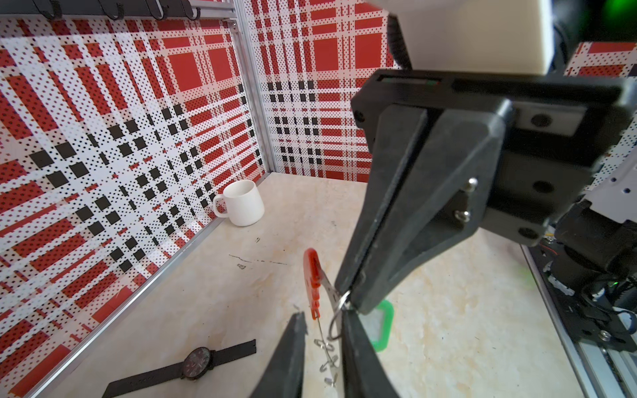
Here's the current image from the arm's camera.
Query: From where this photo was taken, how far away is the point at (236, 145)?
Result: The z-distance from the camera to the point at (236, 145) is 72.9 centimetres.
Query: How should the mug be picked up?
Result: Grip it gently by the handle or around its body, keeping it upright.
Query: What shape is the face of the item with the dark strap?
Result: Round
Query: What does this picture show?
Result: A dark robot gripper is over a pale tabletop with a white mug, a wristwatch and a thin tool with a red end, in front of perforated panels with a red, white and black plaid pattern.
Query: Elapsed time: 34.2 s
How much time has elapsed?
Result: The elapsed time is 34.2 seconds.
